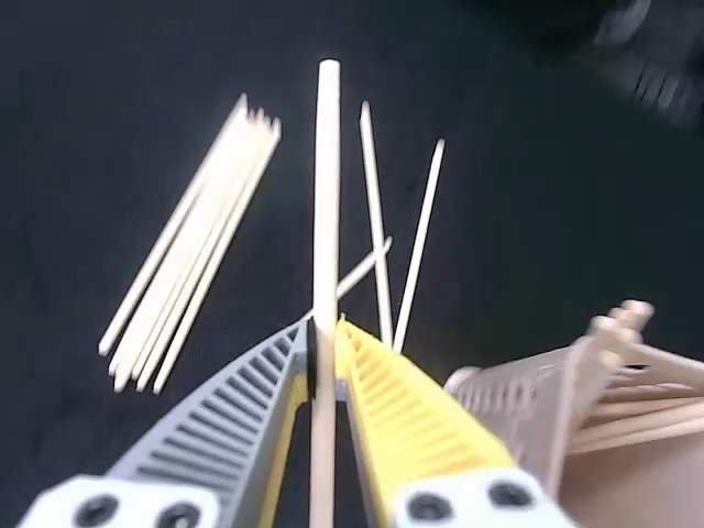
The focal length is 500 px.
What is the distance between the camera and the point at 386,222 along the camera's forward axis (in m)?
0.351

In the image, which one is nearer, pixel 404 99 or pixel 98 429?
pixel 98 429

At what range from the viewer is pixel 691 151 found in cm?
38.8

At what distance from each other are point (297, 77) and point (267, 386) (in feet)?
1.028

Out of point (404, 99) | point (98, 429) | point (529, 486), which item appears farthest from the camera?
point (404, 99)

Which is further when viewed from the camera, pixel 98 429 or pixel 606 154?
pixel 606 154

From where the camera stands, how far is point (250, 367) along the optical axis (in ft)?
0.365

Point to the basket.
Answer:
[594,386]

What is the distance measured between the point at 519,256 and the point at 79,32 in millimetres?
358

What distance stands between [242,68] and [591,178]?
27.2cm

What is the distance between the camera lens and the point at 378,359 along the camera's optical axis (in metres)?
0.119

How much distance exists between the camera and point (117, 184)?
342 millimetres

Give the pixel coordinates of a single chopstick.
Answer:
(328, 166)

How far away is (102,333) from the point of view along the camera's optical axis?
316mm

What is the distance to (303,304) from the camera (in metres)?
0.331

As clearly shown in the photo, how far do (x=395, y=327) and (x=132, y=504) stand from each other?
0.886ft

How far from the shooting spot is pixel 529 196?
1.203 feet

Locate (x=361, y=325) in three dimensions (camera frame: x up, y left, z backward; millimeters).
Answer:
(-45, -14, -331)

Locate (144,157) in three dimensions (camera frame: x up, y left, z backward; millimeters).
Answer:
(69, 136, -348)
